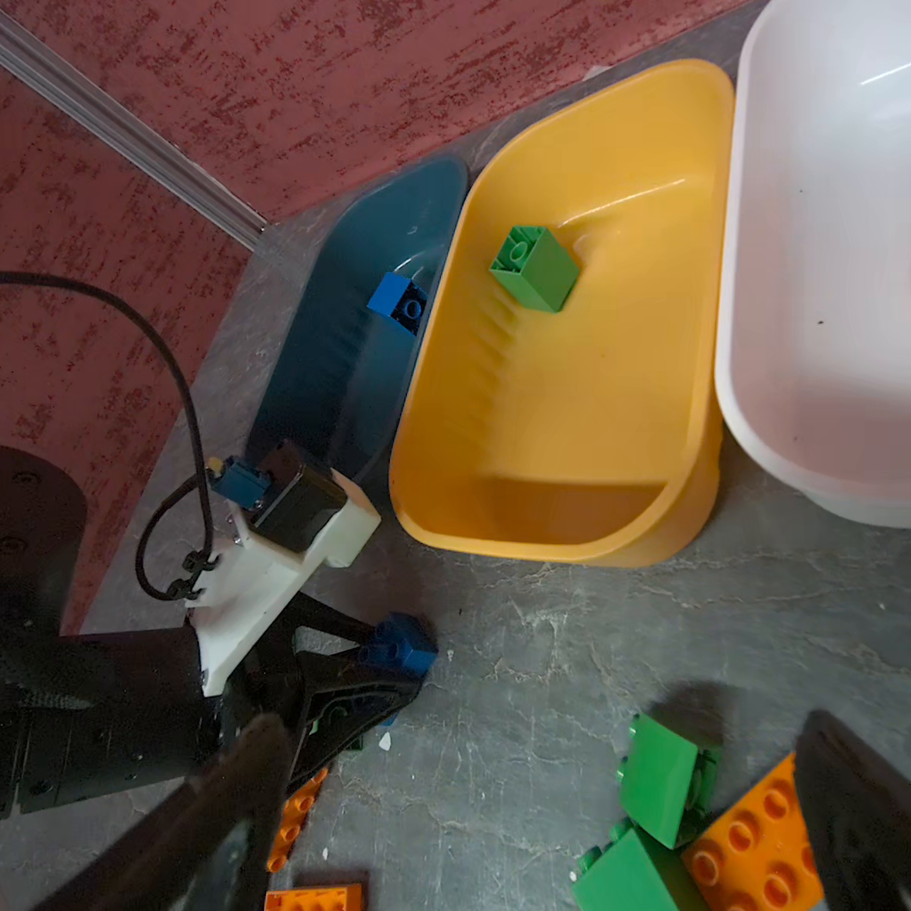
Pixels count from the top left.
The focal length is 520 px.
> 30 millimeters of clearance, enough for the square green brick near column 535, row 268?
no
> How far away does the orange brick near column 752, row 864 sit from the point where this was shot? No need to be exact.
about 175 millimeters
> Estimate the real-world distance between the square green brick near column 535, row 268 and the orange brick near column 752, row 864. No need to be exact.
about 276 millimeters
